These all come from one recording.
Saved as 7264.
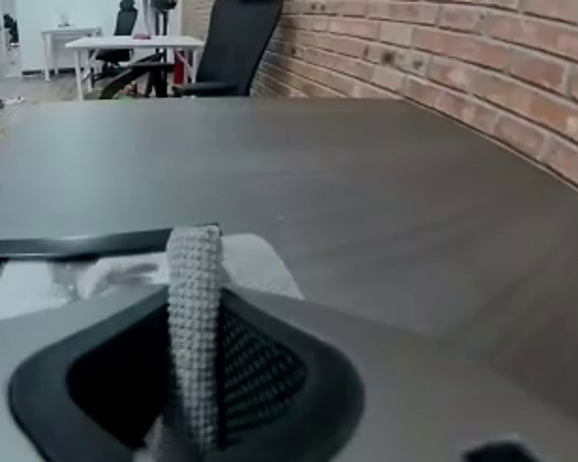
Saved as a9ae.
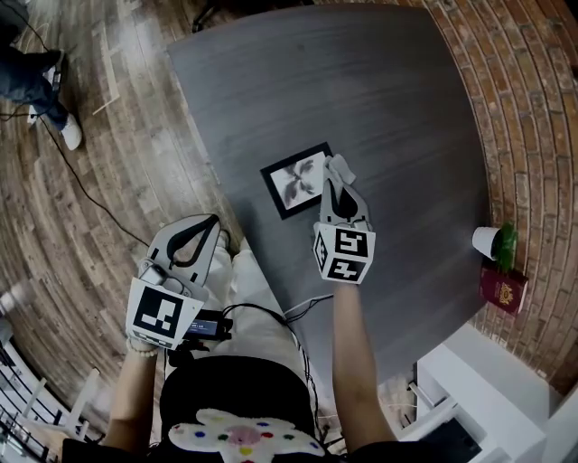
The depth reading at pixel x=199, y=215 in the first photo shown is 21.3 centimeters.
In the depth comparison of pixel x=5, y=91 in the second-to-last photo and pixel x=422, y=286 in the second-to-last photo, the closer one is pixel x=422, y=286 in the second-to-last photo.
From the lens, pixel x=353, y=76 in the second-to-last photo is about 81.6 centimeters away.
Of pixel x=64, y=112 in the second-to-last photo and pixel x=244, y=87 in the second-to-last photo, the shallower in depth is pixel x=64, y=112 in the second-to-last photo.
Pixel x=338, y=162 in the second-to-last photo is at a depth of 33.5 centimeters.
